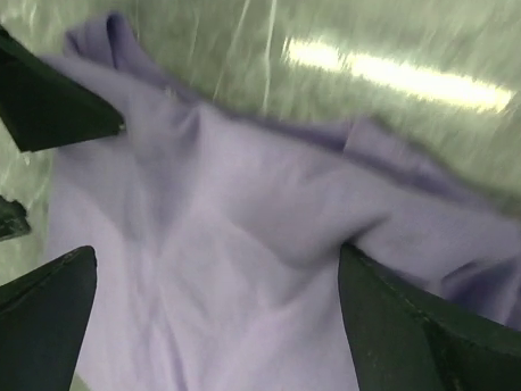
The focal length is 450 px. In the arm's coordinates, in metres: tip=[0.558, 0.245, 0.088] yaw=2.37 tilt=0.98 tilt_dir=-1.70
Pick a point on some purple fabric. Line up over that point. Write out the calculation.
Purple fabric: at (215, 214)
Where the gripper would land: (279, 238)
Gap right in the picture ≈ -0.037 m
Gap up in the picture ≈ 0.005 m
Picture right, in the arm's axes = (cos(yaw), sin(yaw)) = (cos(2.37), sin(2.37)) = (-0.717, 0.697)
Picture up, in the arm's axes = (-sin(yaw), cos(yaw)) = (-0.697, -0.717)
Move = gap right · picture right + gap up · picture up = -0.037 · (-0.717, 0.697) + 0.005 · (-0.697, -0.717) = (0.023, -0.029) m
Target = tip + move = (0.558, 0.245) + (0.023, -0.029) = (0.581, 0.216) m
Length of the move = √(0.023² + (-0.029)²) = 0.037 m
Lined up before moving (within 0.02 m)? 0.037 ≥ 0.02, so no
